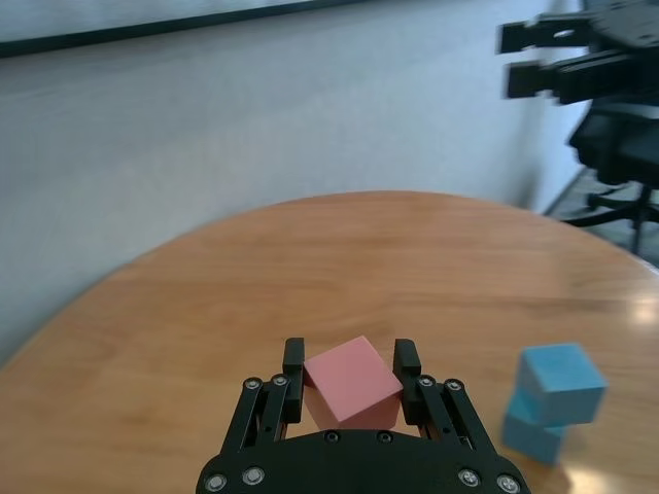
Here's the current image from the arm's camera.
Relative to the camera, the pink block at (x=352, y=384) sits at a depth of 16 cm.
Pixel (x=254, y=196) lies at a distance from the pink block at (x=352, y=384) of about 50 cm.
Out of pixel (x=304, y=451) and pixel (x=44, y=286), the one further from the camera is pixel (x=44, y=286).
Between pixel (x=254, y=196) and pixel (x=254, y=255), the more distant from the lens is pixel (x=254, y=196).
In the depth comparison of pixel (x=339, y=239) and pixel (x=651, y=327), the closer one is pixel (x=651, y=327).
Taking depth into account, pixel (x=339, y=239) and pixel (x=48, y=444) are 33 cm apart.
